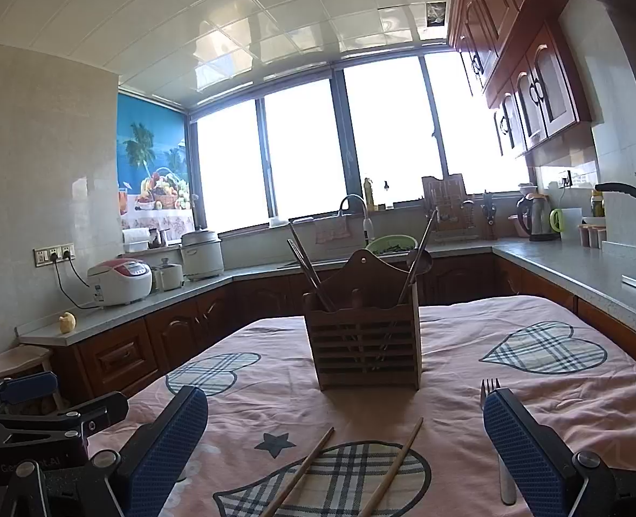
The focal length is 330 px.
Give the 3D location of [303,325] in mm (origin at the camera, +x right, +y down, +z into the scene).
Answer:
(-36, 161, 793)

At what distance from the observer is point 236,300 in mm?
1901

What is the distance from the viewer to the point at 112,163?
172.5 centimetres

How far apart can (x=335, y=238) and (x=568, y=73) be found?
1.738 meters

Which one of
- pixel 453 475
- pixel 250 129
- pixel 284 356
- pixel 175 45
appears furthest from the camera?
pixel 250 129

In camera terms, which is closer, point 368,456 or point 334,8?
point 368,456

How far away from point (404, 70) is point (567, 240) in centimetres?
173.4

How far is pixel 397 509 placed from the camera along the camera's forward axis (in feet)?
0.651

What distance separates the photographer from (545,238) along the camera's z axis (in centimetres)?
140.6

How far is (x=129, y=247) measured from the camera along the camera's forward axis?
1811 millimetres

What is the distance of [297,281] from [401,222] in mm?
822

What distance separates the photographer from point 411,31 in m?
1.857

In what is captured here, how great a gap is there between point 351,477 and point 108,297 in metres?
1.486

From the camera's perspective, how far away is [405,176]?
89.74 inches

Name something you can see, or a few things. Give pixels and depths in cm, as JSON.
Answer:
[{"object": "slatted wooden utensil holder", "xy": [364, 346], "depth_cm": 41.6}]

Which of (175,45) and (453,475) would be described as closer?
(453,475)

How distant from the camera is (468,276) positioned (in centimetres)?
151.6

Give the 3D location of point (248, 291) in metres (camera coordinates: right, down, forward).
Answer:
(-0.397, 0.182, 1.868)
